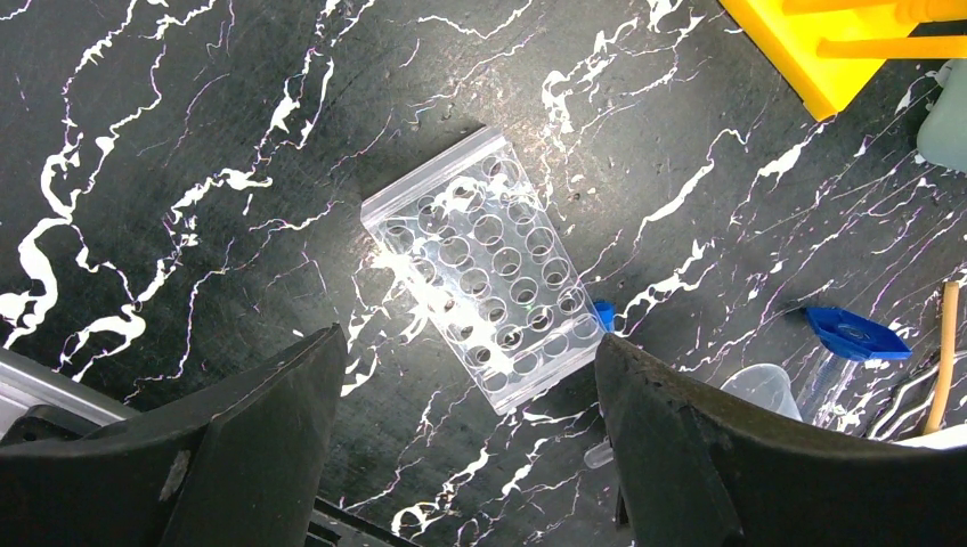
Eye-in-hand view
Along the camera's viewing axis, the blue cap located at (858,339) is 0.30 m out.
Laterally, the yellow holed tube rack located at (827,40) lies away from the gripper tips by 0.18 m to the right.
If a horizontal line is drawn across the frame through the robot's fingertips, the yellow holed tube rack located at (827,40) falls above it.
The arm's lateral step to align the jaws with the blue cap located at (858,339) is 0.24 m to the right.
